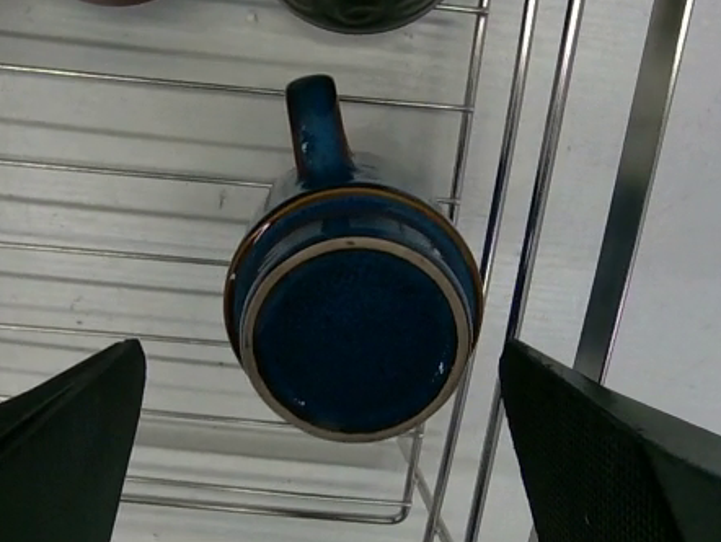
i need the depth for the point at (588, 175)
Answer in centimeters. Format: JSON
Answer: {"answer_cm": 23.7}
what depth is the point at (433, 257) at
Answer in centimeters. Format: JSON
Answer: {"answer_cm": 13.8}
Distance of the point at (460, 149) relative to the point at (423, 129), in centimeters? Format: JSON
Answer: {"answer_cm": 1.5}
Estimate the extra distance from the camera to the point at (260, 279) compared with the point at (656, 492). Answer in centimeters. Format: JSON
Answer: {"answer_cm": 5.6}
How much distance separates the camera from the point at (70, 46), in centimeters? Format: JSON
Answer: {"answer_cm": 21.7}
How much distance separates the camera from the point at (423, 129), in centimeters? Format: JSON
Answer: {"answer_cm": 23.0}
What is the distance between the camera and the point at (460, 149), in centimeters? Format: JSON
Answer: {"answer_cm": 23.3}
